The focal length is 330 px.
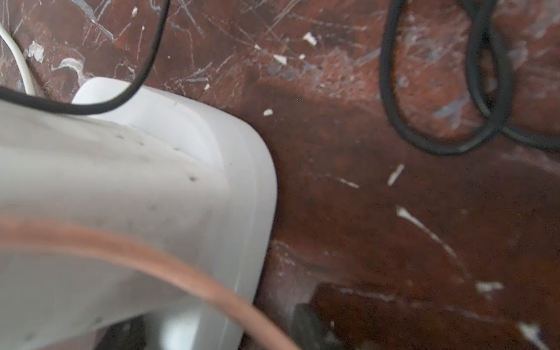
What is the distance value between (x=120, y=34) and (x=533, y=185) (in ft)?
0.560

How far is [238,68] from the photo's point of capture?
0.386 feet

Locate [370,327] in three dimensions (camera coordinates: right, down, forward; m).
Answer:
(0.022, 0.036, 0.098)

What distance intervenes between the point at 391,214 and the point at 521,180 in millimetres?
27

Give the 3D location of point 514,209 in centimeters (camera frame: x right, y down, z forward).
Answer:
(4.8, 0.6, 8.3)

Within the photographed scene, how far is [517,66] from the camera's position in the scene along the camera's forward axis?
8.2 cm

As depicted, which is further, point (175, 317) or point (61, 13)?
point (61, 13)

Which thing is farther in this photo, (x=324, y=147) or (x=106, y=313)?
(x=324, y=147)

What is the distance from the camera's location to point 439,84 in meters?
0.088

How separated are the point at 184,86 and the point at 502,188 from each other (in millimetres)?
106

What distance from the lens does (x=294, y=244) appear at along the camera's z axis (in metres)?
0.107

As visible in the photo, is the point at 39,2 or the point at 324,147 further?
the point at 39,2

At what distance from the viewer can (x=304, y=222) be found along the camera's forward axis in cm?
10.6

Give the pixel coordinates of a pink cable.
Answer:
[113,237]

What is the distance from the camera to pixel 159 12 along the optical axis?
0.140 meters

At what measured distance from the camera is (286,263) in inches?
4.29

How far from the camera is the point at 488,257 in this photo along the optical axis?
0.085 m

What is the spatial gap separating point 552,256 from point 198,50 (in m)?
0.117
